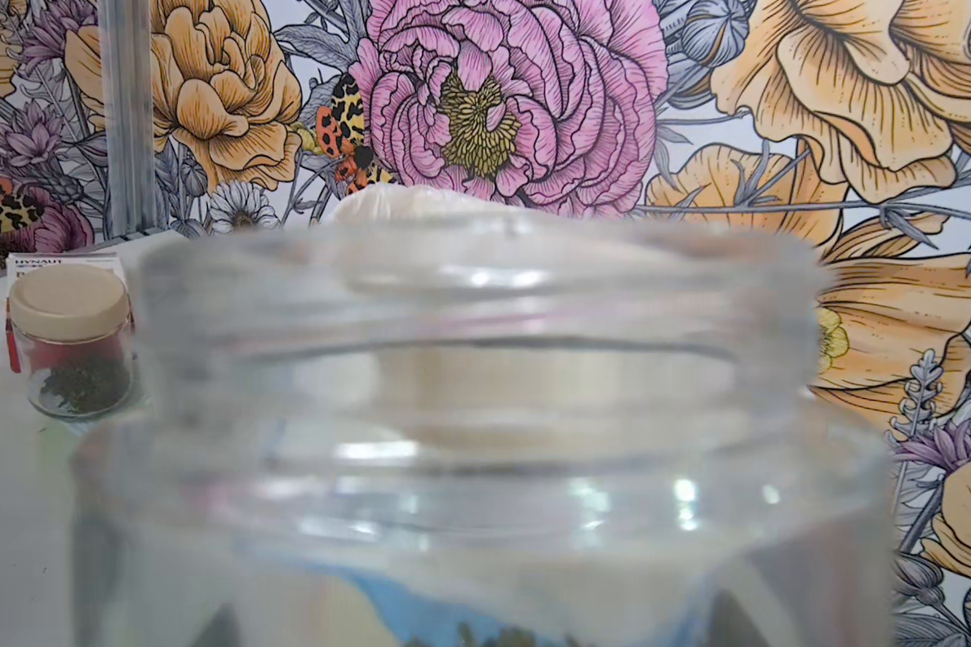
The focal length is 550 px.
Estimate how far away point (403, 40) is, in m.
0.560
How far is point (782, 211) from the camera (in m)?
0.479
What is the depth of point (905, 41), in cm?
40.9
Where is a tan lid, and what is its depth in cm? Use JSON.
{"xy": [65, 299], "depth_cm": 45.4}
